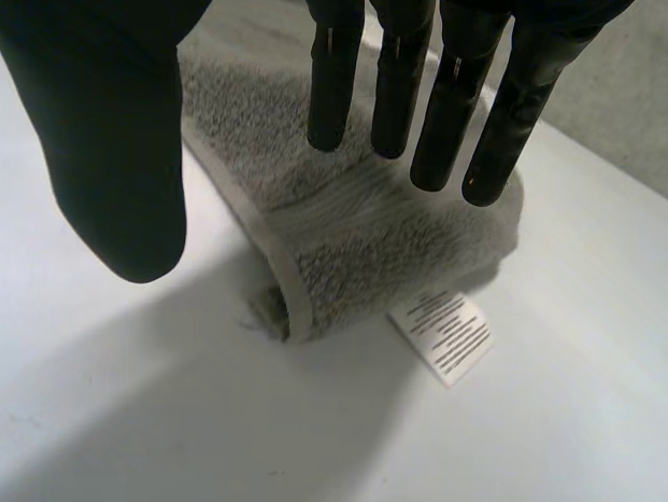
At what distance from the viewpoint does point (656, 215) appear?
0.577 meters

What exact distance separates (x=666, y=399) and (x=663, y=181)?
39.7 centimetres

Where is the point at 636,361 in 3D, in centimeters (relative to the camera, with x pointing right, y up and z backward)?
(27.5, -10.0, -38.4)

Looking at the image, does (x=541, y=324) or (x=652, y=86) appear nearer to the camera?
(x=541, y=324)

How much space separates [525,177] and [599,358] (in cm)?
24.9

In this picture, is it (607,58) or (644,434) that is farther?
(607,58)

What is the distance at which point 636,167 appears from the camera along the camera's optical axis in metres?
0.630

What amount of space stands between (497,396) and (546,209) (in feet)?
0.906

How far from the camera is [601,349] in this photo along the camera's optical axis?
38.0cm

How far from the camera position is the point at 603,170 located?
0.618 metres

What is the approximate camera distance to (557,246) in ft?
1.506

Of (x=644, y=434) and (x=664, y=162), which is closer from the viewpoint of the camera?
(x=644, y=434)

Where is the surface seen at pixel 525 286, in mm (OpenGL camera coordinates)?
(182, -33, -402)

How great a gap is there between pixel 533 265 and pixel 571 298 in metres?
0.047

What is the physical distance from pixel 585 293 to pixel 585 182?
0.732ft

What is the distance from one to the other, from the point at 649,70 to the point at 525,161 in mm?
225

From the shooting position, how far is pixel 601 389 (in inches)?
13.78

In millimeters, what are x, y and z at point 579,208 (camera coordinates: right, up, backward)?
(305, 53, -526)

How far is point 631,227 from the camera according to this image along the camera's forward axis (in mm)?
535

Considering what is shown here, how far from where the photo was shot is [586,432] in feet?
1.046

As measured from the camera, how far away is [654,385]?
371mm
